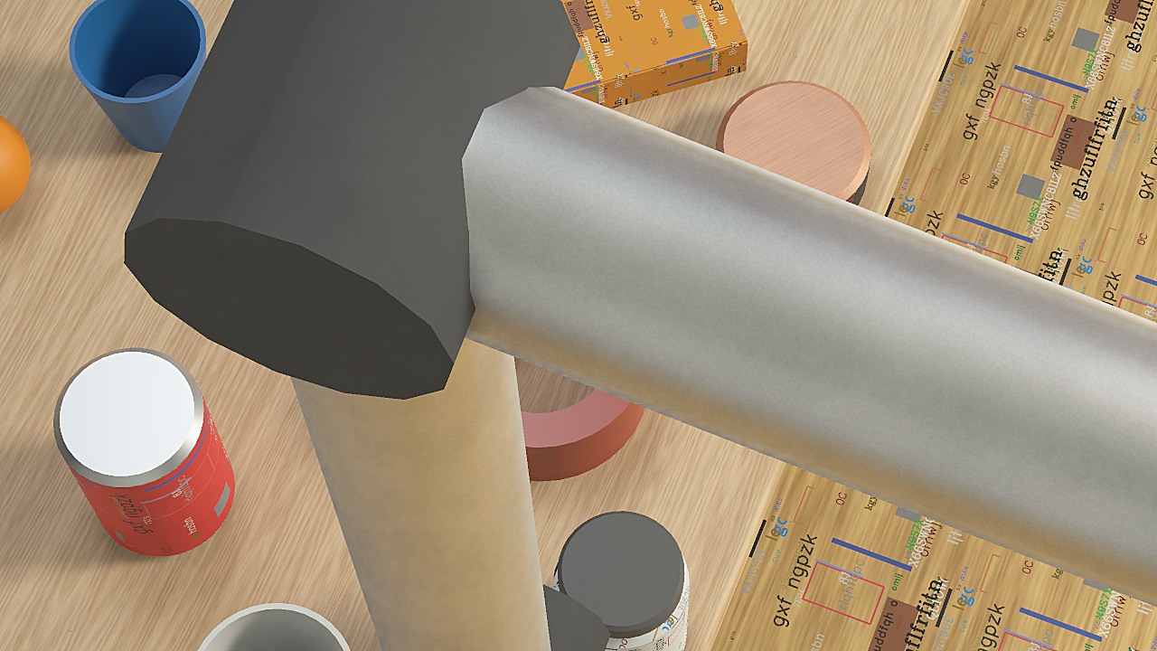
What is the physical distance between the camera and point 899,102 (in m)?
1.385

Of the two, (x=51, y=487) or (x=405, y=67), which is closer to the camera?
(x=405, y=67)

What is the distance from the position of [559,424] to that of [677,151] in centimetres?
66.2

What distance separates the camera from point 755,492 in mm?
1288

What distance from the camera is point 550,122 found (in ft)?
1.947

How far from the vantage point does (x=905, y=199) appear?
7.654ft

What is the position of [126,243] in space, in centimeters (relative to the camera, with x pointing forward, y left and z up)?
(59.3, 11.0, 2.0)

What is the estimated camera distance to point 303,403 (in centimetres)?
72.2

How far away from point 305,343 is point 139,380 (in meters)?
0.610

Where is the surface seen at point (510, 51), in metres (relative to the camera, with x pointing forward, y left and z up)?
(0.597, 0.017, 0.067)

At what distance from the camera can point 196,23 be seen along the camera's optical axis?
1333 mm

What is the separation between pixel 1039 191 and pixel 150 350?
130.4 centimetres

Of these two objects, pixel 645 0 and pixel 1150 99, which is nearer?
pixel 645 0

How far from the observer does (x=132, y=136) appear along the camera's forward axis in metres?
1.363

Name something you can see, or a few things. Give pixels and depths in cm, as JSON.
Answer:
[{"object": "can", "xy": [145, 451], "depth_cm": 118.7}, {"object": "cup", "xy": [139, 63], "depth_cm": 138.7}]

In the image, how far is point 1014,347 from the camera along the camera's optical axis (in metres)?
0.589

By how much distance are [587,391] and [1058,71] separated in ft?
3.946

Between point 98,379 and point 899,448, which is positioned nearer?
point 899,448
